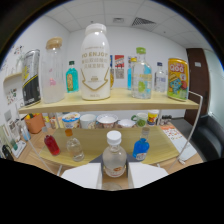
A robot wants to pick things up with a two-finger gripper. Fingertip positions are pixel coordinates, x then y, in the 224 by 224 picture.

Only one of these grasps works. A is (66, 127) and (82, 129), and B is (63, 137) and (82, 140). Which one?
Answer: B

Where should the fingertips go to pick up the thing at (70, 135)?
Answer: [[69, 144], [73, 135]]

